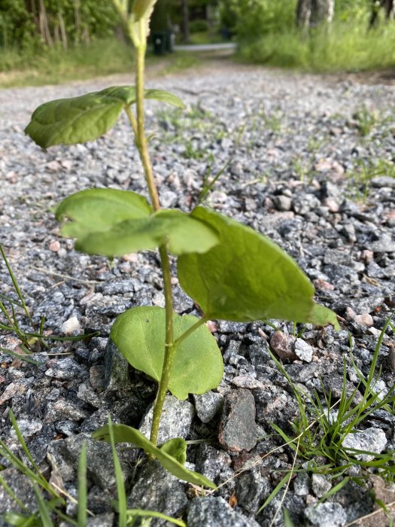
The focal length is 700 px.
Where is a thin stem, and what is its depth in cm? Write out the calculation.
Position in the image: (162, 249)
Edge pixels: (138, 47), (156, 442)
Apparent size = √((156 - 138)² + (442 - 47)²) = 395 px
Real size ≈ 19.9 cm
Depth = focal length · real size / apparent size = 700 · 19.9 / 395 = 35.3 cm
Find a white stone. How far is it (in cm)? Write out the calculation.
Position in the image: (366, 443)
Edge pixels: (342, 445), (386, 440)
Apparent size = √((386 - 342)² + (445 - 440)²) = 44 px
Real size ≈ 2.6 cm
Depth = focal length · real size / apparent size = 700 · 2.6 / 44 = 41.4 cm
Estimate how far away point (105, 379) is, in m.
0.452
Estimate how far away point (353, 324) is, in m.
0.524
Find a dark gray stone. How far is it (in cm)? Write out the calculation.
Position in the image: (93, 459)
Edge pixels: (52, 446), (127, 475)
Apparent size = √((127 - 52)² + (475 - 446)²) = 80 px
Real size ≈ 4.5 cm
Depth = focal length · real size / apparent size = 700 · 4.5 / 80 = 39.4 cm
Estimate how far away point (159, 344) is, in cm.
43.2
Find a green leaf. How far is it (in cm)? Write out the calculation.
Position in the image: (248, 278)
Edge pixels: (182, 255), (338, 326)
Apparent size = √((338 - 182)² + (326 - 255)²) = 171 px
Real size ≈ 8.2 cm
Depth = focal length · real size / apparent size = 700 · 8.2 / 171 = 33.6 cm
